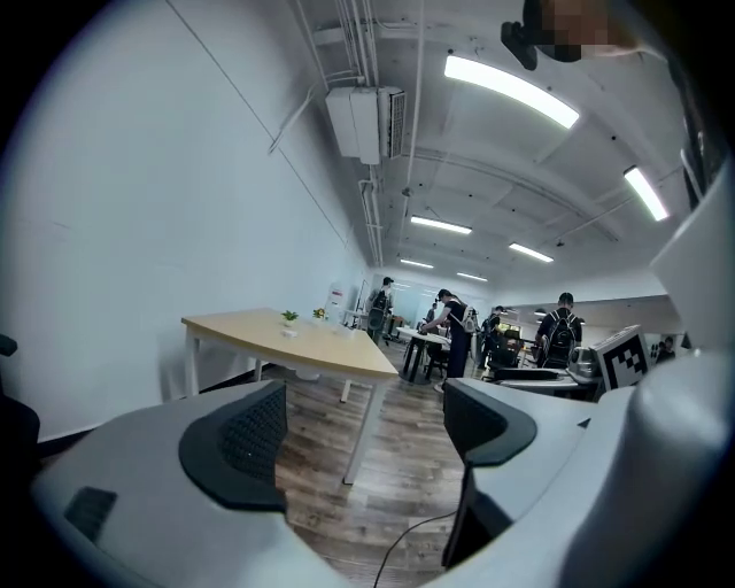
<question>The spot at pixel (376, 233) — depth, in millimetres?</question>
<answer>4494 millimetres.</answer>
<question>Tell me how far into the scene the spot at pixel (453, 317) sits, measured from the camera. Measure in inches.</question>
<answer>103.2 inches.</answer>
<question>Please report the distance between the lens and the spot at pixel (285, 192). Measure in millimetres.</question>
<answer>1514 millimetres.</answer>
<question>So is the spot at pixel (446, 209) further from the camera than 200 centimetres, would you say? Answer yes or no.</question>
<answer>Yes.</answer>
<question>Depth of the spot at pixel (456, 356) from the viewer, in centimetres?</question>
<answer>246.7 centimetres.</answer>
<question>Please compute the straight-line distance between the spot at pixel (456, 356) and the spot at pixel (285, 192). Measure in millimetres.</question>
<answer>3154 millimetres.</answer>
